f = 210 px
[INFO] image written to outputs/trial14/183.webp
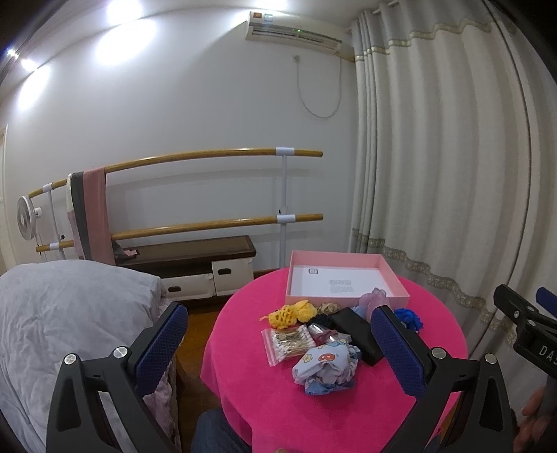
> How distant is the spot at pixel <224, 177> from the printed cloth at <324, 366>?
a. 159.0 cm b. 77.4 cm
a
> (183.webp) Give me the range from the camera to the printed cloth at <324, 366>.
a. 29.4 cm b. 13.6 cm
a
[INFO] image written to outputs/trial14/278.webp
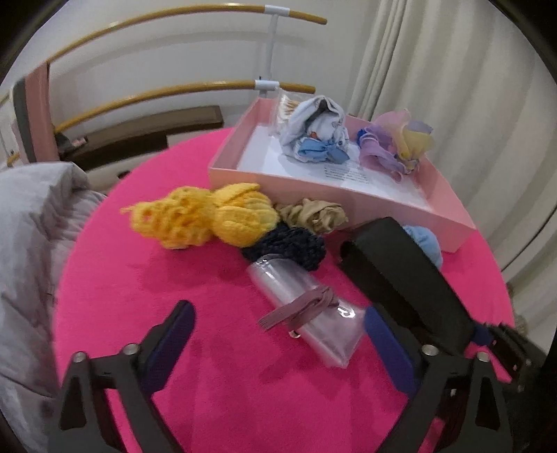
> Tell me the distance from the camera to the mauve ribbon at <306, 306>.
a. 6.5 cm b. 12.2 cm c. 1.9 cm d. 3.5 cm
b
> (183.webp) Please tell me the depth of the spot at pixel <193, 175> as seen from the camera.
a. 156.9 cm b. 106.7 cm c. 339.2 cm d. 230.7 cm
a
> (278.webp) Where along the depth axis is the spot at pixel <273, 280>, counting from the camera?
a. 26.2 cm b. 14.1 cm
b
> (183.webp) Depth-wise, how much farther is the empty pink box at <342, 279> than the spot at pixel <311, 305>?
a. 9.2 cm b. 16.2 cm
b
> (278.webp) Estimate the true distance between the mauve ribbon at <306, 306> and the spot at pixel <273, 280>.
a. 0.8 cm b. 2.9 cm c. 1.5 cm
b
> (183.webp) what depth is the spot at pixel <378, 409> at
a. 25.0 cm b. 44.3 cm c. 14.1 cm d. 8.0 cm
a
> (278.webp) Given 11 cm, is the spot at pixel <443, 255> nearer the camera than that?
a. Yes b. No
b
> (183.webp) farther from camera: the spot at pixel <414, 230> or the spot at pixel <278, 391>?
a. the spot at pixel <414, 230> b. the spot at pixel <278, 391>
a
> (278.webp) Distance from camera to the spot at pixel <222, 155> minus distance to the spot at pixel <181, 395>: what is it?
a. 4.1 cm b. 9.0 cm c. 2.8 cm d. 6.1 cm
b
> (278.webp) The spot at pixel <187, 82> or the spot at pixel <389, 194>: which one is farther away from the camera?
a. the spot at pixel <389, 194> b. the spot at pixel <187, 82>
b
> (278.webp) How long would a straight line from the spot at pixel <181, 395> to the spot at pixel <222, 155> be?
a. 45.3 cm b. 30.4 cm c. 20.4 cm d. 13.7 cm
c
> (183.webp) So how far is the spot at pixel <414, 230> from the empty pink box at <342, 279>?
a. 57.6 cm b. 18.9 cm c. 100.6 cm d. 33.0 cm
c
